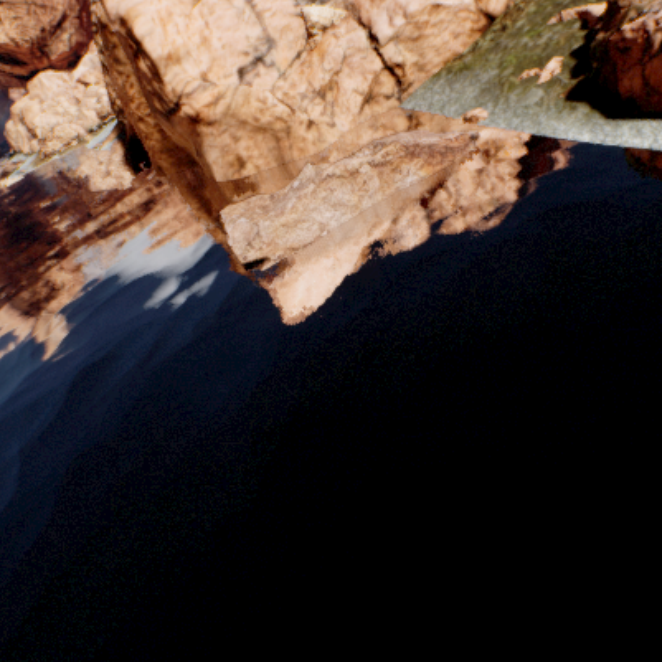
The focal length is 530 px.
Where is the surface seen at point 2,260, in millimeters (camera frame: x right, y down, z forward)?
(-27086, -5976, 43910)

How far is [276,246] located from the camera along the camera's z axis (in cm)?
2371

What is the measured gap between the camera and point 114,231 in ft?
123

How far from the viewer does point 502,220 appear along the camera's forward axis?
747 inches

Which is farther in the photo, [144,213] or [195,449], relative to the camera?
[144,213]

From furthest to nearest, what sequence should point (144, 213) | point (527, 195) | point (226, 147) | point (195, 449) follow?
point (144, 213) → point (226, 147) → point (527, 195) → point (195, 449)

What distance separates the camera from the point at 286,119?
1325 inches

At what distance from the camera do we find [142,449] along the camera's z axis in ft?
56.2

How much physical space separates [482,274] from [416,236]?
4292mm

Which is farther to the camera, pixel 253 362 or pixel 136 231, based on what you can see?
pixel 136 231

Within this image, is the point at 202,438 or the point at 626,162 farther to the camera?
the point at 626,162

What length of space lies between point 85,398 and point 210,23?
29.7 metres

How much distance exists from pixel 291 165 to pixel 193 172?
12009 millimetres

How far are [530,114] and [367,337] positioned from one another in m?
15.3

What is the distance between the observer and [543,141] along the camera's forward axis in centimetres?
2247

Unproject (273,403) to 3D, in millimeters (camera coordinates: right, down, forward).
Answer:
(-1734, 2157, 16235)

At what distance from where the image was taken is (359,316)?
59.0 ft

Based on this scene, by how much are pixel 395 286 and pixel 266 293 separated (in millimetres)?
5948

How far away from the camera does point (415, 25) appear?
33.0m

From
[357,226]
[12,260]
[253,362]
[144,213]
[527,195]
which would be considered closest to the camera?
[253,362]

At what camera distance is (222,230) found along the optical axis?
29.4m

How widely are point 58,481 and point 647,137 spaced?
23904 mm

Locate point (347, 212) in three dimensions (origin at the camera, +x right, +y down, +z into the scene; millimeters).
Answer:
(783, -5546, 24111)
